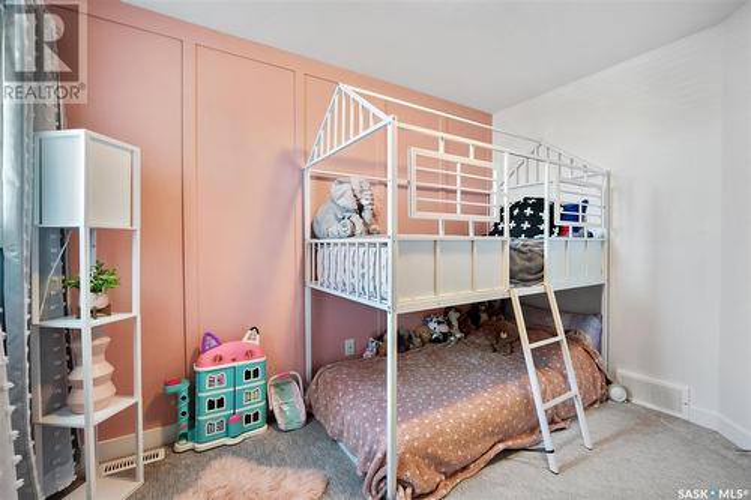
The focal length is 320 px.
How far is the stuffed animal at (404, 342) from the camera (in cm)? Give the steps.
Opposite edges: (402, 328), (402, 352)
Actual size: about 21.7 cm
Apparent size = 352 - 328 = 24 px
Depth = focal length * actual size / apparent size = 320 * 21.7 / 24 = 289.3 cm
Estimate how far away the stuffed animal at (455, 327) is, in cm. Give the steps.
Opposite edges: (453, 307), (456, 342)
Actual size: about 34.1 cm
Apparent size = sqrt((456 - 453)^2 + (342 - 307)^2) = 35 px
Depth = focal length * actual size / apparent size = 320 * 34.1 / 35 = 311.8 cm
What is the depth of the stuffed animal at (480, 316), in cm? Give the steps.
Opposite edges: (478, 302), (478, 327)
Actual size: about 25.5 cm
Apparent size = 327 - 302 = 25 px
Depth = focal length * actual size / apparent size = 320 * 25.5 / 25 = 326.4 cm
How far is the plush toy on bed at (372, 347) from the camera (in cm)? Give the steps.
Opposite edges: (374, 336), (367, 358)
Actual size: about 19.5 cm
Apparent size = sqrt((374 - 367)^2 + (358 - 336)^2) = 23 px
Depth = focal length * actual size / apparent size = 320 * 19.5 / 23 = 271.3 cm
